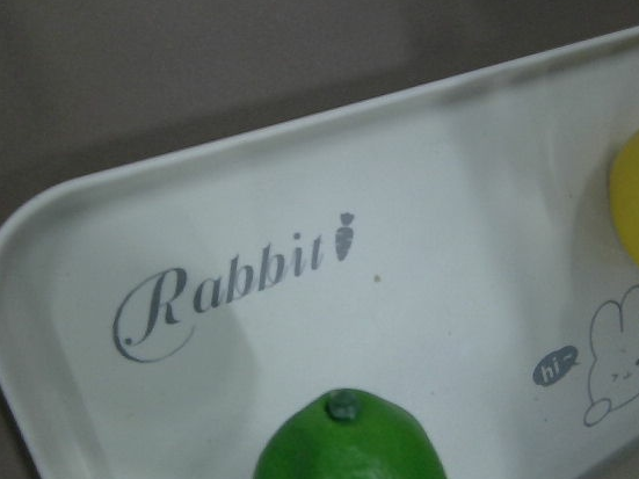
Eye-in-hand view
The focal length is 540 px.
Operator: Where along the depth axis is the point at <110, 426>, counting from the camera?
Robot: 17.2 cm
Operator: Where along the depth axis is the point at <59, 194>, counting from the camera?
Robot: 15.0 cm
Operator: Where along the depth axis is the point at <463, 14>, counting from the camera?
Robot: 20.0 cm
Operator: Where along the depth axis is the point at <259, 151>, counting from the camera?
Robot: 17.4 cm
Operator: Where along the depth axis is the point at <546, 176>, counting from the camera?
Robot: 23.1 cm
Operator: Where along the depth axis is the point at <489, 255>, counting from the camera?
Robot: 22.6 cm
